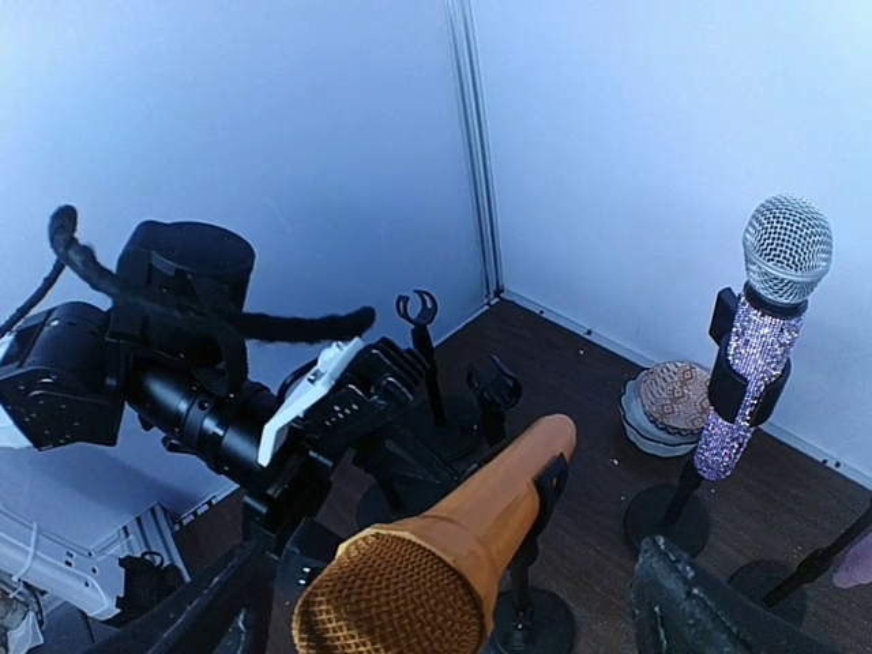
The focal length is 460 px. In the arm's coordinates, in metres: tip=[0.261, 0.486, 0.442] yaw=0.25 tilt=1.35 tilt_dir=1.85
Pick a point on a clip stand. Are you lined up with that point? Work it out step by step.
Clip stand: at (534, 623)
Where the gripper would land if lowered straight down: below the picture
Error right in the picture ≈ 0.033 m
Error up in the picture ≈ 0.099 m
Picture right, in the arm's axes = (cos(yaw), sin(yaw)) = (cos(0.25), sin(0.25)) = (0.969, 0.247)
Picture up, in the arm's axes = (-sin(yaw), cos(yaw)) = (-0.247, 0.969)
Move = error right × picture right + error up × picture up = 0.033 × (0.969, 0.247) + 0.099 × (-0.247, 0.969) = (0.008, 0.104) m
Target = tip + move = (0.261, 0.486) + (0.008, 0.104) = (0.269, 0.590) m
Distance to move = √(0.008² + 0.104²) = 0.104 m
Lined up (within 0.02 m)? 0.104 ≥ 0.02, so no
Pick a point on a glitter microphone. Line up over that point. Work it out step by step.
Glitter microphone: at (788, 237)
Where the gripper would land if lowered straight down: below the picture
Error right in the picture ≈ 0.163 m
Error up in the picture ≈ 0.121 m
Picture right, in the arm's axes = (cos(yaw), sin(yaw)) = (cos(0.25), sin(0.25)) = (0.969, 0.247)
Picture up, in the arm's axes = (-sin(yaw), cos(yaw)) = (-0.247, 0.969)
Move = error right × picture right + error up × picture up = 0.163 × (0.969, 0.247) + 0.121 × (-0.247, 0.969) = (0.128, 0.158) m
Target = tip + move = (0.261, 0.486) + (0.128, 0.158) = (0.389, 0.644) m
Distance to move = √(0.128² + 0.158²) = 0.203 m
Lined up to begin with (within 0.02 m)? 0.203 ≥ 0.02, so no
